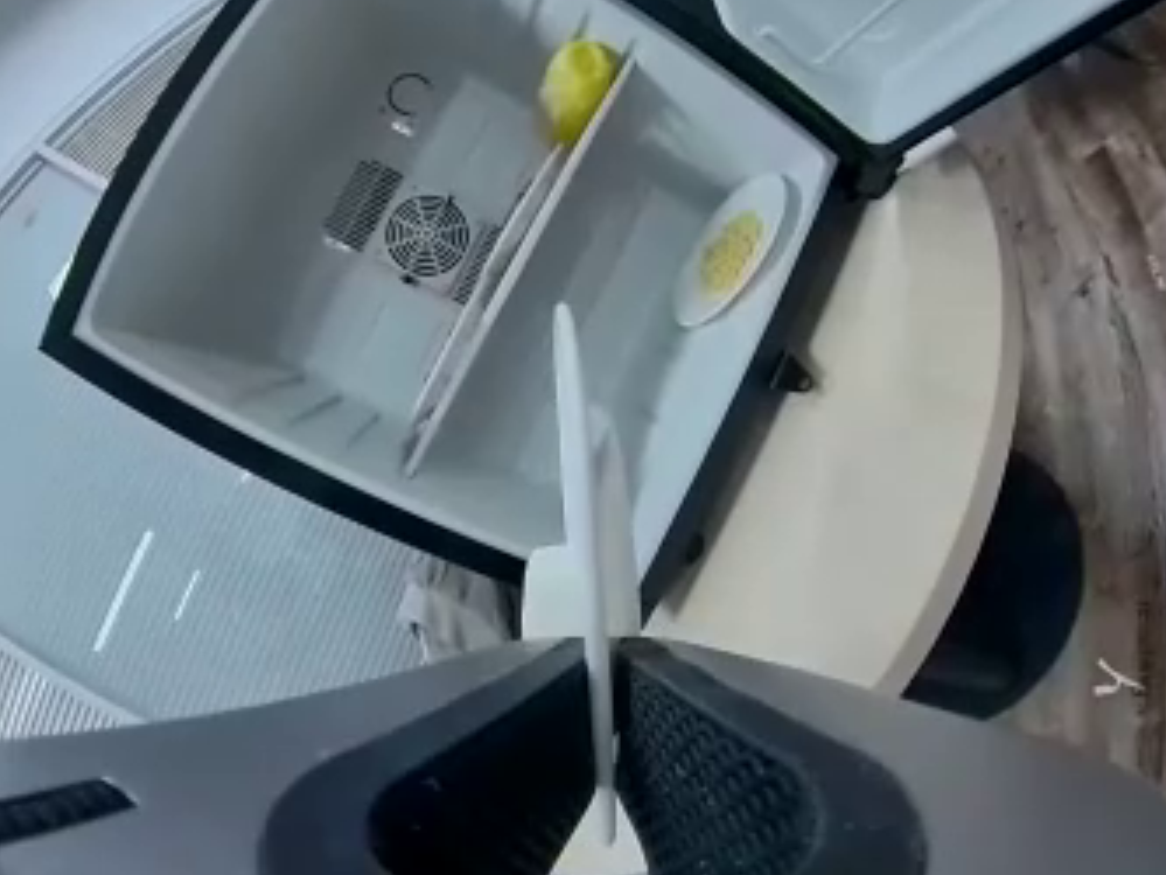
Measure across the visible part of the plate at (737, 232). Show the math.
Real size ~ 14.9 cm
Opposite edges: (690, 326), (772, 176)
Apparent size = sqrt((772 - 690)**2 + (326 - 176)**2) = 171 px
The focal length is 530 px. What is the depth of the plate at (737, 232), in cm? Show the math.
Depth = focal length * real size / apparent size = 530 * 14.9 / 171 = 46.2 cm
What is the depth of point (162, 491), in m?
0.971
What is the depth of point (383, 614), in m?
1.119
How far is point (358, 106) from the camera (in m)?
0.465
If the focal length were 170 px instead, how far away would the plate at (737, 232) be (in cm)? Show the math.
Depth = focal length * real size / apparent size = 170 * 14.9 / 171 = 14.8 cm
